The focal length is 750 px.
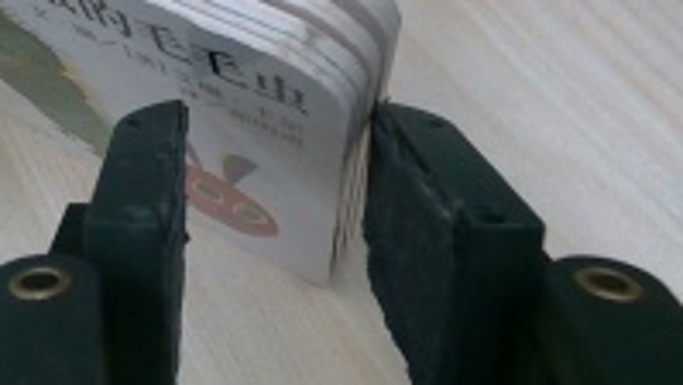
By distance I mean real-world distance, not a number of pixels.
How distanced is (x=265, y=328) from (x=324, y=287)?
1.9 centimetres

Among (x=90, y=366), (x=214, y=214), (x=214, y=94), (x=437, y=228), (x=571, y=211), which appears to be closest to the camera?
(x=90, y=366)

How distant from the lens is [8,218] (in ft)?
0.671

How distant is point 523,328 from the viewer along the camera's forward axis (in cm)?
8.1

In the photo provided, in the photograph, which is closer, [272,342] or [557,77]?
[272,342]

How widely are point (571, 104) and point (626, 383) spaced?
16.4 centimetres

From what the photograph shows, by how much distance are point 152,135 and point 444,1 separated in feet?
0.499

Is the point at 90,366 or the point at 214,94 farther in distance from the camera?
the point at 214,94

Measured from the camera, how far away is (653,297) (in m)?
0.075

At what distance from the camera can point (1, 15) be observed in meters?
0.136

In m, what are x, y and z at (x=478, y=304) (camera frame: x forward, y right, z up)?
(0.080, 0.013, -0.011)

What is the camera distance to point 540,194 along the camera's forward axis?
210 millimetres

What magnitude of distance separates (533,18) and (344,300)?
98 mm

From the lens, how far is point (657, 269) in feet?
0.677

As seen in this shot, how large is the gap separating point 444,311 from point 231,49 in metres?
0.039

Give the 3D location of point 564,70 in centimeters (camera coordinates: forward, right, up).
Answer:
(22.0, 6.1, 3.5)

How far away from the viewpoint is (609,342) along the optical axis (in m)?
0.068

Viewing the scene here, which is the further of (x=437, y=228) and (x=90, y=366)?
(x=437, y=228)

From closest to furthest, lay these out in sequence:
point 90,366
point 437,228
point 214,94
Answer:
point 90,366
point 437,228
point 214,94

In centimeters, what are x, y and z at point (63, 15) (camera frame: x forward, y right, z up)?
(11.3, -4.4, 2.8)

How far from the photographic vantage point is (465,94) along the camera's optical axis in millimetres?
217

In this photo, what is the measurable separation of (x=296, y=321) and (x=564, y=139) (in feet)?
0.287

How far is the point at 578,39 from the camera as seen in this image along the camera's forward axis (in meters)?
0.222
